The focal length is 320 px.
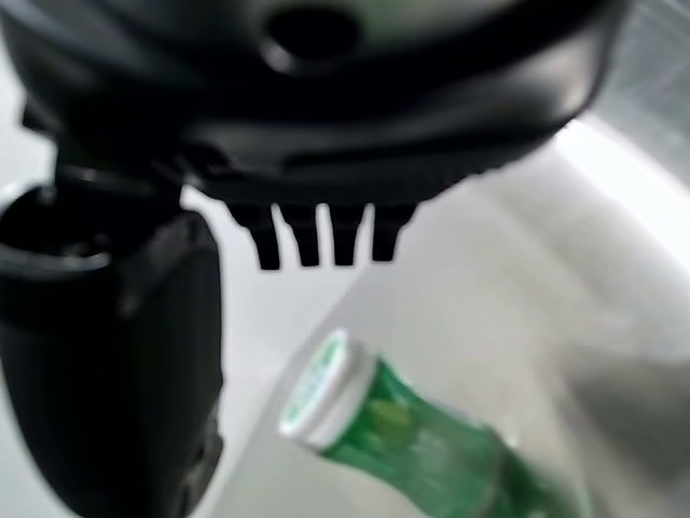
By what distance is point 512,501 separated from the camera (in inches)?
5.37

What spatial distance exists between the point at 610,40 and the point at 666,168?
7.17 inches

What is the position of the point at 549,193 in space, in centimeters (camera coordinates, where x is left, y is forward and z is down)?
(-17.3, 27.5, -6.5)

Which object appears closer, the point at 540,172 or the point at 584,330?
the point at 584,330

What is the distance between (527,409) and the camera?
6.94 inches

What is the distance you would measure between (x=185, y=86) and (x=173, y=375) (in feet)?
0.164

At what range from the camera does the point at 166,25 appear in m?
0.043

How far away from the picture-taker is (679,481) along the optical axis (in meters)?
0.102

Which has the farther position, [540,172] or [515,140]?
[540,172]

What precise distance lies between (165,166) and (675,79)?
0.299 meters

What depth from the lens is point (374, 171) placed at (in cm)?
6.6

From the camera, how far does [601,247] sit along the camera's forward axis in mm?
190

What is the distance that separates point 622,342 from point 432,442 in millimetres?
98

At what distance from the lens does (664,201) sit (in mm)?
165

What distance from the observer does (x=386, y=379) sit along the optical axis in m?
0.139

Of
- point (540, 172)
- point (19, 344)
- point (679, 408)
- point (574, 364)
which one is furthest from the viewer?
point (540, 172)

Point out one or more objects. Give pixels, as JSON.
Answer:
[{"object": "bottle", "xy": [411, 431]}]

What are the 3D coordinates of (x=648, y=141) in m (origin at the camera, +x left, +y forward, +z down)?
(-0.186, 0.197, -0.078)
